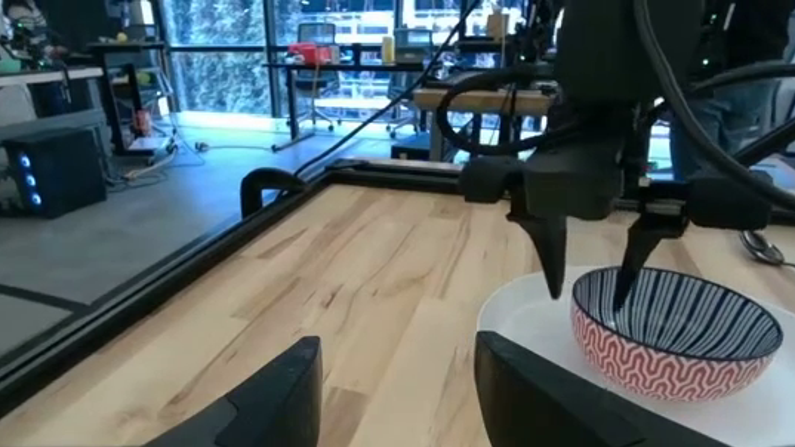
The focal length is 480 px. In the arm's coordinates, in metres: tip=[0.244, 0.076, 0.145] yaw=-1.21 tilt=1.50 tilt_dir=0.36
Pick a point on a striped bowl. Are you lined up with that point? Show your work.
Striped bowl: at (644, 353)
Where the gripper would land if lowered straight down: below the picture
Offset right in the picture ≈ 0.162 m
Offset up in the picture ≈ 0.146 m
Picture right, in the arm's axes = (cos(yaw), sin(yaw)) = (cos(-1.21), sin(-1.21)) = (0.353, -0.936)
Picture up, in the arm's axes = (-sin(yaw), cos(yaw)) = (0.936, 0.353)
Move = offset right × picture right + offset up × picture up = 0.162 × (0.353, -0.936) + 0.146 × (0.936, 0.353) = (0.194, -0.100) m
Target = tip + move = (0.244, 0.076) + (0.194, -0.100) = (0.438, -0.024) m
Length of the move = √(0.194² + (-0.100)²) = 0.218 m
Lined up (within 0.02 m)? 0.218 ≥ 0.02, so no
